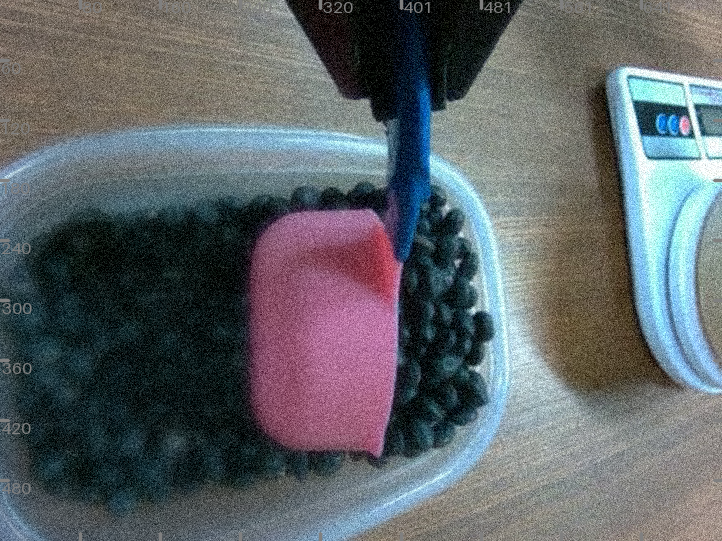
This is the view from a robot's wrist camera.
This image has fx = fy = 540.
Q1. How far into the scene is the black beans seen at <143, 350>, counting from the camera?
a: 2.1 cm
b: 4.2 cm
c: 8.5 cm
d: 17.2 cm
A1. d

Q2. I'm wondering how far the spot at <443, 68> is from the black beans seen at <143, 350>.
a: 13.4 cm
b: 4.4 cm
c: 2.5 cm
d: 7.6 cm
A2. a

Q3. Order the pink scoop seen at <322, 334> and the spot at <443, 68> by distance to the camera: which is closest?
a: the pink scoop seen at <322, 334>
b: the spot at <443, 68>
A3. b

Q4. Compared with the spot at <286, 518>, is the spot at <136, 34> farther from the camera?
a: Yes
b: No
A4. a

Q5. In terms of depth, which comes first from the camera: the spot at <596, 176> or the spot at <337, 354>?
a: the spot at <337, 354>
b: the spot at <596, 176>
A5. a

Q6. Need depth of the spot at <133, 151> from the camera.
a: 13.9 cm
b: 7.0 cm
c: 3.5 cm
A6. a

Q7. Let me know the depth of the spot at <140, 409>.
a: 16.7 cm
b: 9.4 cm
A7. a

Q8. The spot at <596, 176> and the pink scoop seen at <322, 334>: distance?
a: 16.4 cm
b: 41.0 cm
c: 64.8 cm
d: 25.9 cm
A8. d

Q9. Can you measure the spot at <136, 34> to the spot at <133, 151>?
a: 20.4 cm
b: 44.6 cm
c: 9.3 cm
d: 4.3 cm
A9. c

